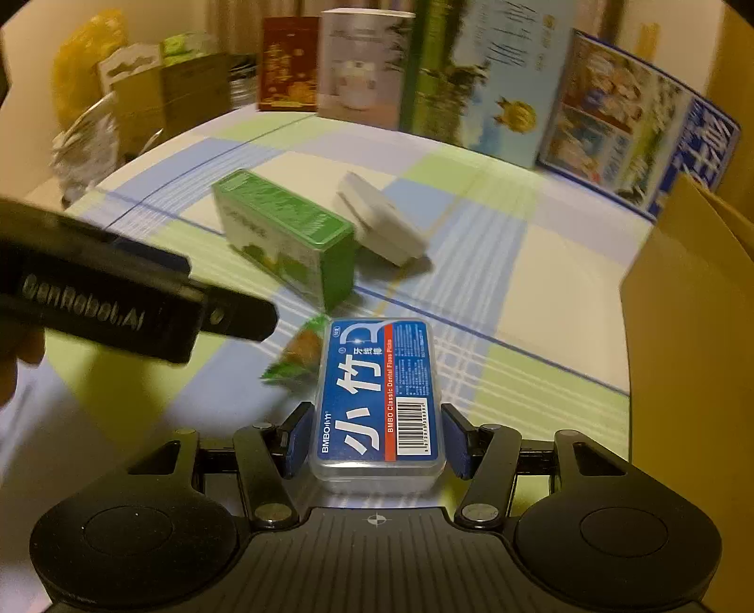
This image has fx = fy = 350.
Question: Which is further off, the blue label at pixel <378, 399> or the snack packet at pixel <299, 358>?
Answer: snack packet

